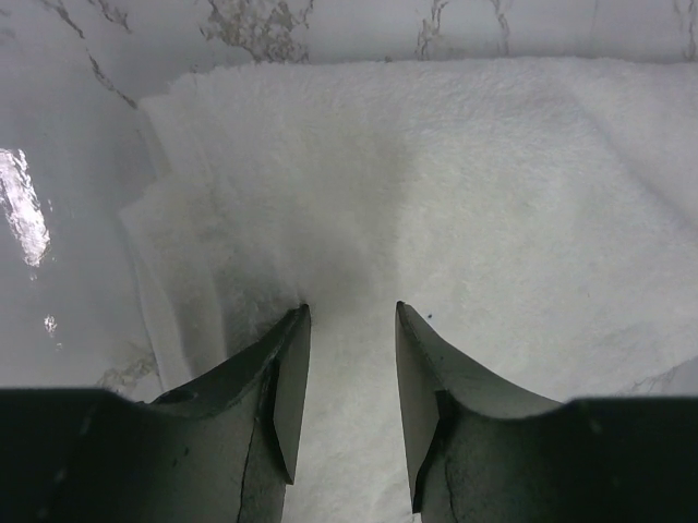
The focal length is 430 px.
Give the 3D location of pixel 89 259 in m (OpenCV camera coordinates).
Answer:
(-0.083, -0.001, 0.133)

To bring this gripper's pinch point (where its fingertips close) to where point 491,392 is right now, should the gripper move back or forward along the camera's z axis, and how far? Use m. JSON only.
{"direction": "back", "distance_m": 0.074}

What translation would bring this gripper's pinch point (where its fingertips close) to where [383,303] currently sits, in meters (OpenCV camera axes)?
(0.013, -0.003, 0.016)

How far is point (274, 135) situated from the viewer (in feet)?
0.445

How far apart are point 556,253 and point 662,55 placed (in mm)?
141

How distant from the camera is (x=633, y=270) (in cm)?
22.8

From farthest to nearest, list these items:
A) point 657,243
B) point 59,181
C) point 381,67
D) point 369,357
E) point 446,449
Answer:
point 657,243 > point 369,357 > point 381,67 > point 59,181 > point 446,449

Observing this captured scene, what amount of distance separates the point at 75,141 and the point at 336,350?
109 mm

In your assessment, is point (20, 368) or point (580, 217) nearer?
point (20, 368)

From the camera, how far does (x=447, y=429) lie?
67 mm

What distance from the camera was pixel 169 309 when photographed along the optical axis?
14.1 centimetres

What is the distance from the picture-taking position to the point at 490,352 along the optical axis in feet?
0.652

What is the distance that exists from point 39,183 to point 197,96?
2.03 inches

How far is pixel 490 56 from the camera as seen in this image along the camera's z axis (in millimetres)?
181

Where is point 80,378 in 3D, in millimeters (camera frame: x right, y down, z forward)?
(-93, 39, 143)

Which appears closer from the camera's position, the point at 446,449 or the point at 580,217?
the point at 446,449

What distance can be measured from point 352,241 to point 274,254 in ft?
0.093

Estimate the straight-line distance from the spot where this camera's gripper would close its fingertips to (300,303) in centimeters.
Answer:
1.9

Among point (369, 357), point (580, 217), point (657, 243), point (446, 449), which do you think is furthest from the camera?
point (657, 243)

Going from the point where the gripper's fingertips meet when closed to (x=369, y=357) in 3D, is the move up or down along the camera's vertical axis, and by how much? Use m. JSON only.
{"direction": "down", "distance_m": 0.019}

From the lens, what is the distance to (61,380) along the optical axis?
0.141 m

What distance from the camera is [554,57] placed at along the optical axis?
0.589ft

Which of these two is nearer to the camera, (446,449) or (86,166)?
(446,449)

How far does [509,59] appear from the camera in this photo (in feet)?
0.556

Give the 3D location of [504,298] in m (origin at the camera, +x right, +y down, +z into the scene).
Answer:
(0.067, 0.016, 0.192)

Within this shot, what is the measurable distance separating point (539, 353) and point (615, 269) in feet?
0.199

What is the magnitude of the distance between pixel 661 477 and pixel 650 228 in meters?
0.238
